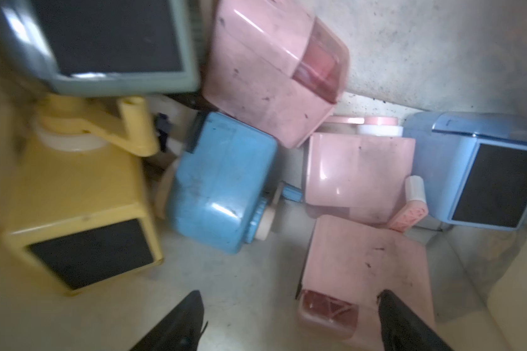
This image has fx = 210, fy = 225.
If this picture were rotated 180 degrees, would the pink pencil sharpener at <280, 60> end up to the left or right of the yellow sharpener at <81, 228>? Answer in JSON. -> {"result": "left"}
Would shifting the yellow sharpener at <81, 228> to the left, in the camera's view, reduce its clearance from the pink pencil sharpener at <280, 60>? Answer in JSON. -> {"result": "no"}
